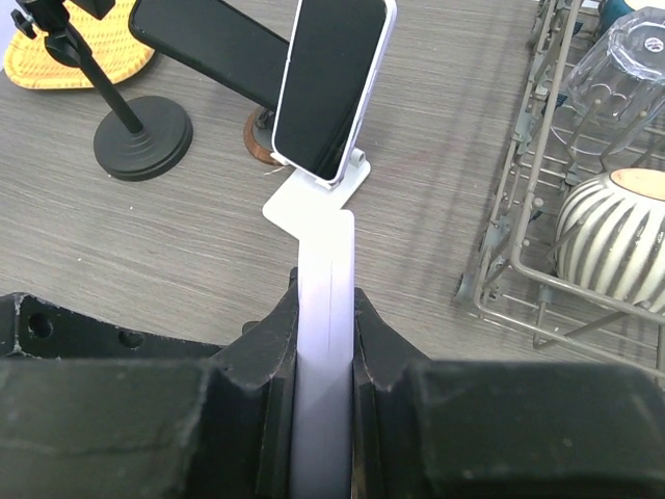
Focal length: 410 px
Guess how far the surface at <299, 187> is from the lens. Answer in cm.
Roughly 41.2 cm from the viewpoint.

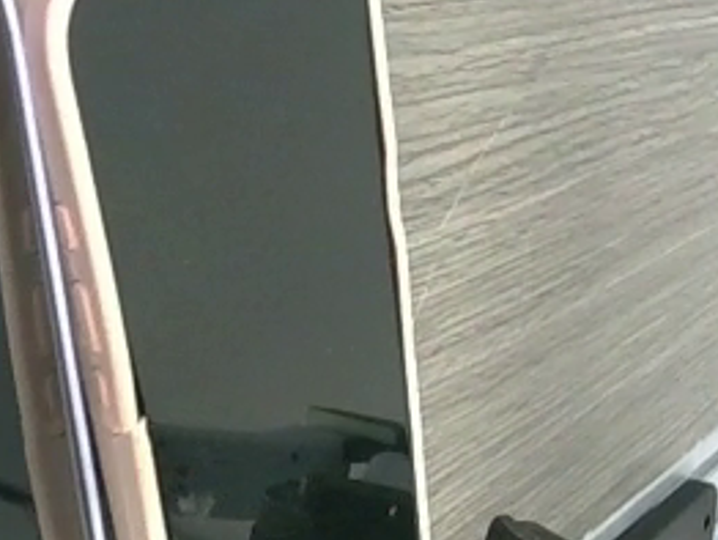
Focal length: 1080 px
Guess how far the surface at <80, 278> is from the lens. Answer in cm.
Roughly 14.9 cm from the viewpoint.

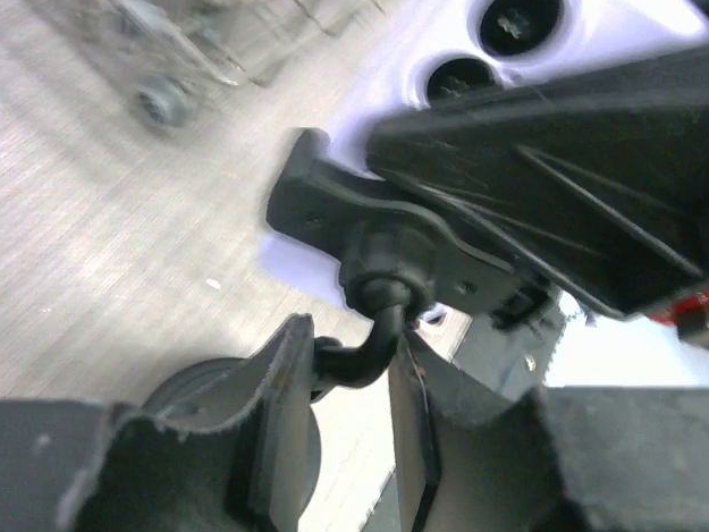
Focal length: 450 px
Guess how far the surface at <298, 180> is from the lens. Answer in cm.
Roughly 11.7 cm from the viewpoint.

